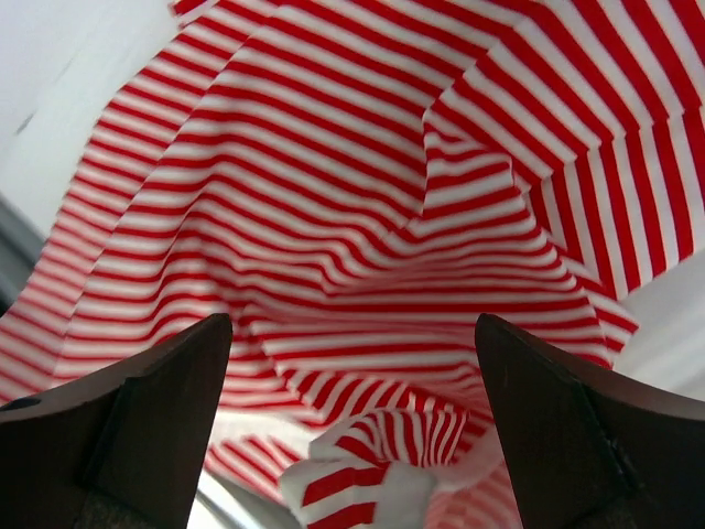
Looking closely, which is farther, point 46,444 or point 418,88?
point 418,88

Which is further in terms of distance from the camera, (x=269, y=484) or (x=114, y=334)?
(x=269, y=484)

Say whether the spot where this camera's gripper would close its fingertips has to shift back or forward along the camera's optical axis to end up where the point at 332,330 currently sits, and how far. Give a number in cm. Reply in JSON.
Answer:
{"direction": "forward", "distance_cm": 4.3}

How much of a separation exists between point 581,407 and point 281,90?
0.145 metres

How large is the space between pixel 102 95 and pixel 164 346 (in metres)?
0.158

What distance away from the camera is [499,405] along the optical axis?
0.128 metres

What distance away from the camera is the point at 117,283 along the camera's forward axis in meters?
0.175

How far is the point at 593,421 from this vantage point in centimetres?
7.8

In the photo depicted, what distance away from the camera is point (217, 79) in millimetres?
160

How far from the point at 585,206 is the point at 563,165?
0.065 ft

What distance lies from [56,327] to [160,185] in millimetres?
122

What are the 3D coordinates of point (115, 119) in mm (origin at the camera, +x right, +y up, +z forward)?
(-109, 68, 193)

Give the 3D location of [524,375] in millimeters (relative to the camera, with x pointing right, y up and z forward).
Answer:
(43, -27, 109)

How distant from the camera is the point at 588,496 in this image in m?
0.079

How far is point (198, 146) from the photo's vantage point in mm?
168

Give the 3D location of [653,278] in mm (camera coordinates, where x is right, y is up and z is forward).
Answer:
(123, -4, 177)

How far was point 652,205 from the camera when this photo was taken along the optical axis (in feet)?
0.542

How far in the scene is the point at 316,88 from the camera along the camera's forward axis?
16.5cm

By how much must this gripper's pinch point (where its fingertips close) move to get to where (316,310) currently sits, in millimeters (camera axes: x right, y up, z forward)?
(-16, 1, 44)

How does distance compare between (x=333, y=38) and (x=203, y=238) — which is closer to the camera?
(x=333, y=38)

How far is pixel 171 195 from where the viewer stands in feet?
0.562

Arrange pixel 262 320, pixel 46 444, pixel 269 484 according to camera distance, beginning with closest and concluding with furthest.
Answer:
pixel 46 444, pixel 262 320, pixel 269 484

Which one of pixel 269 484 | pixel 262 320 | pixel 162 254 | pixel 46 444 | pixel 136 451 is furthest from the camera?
pixel 269 484

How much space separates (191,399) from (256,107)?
0.363 ft

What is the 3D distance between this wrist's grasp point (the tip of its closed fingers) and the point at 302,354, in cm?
5.3

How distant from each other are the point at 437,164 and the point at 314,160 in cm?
5.6

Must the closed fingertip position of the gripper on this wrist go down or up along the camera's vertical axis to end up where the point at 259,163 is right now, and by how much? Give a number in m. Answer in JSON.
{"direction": "up", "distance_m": 0.062}
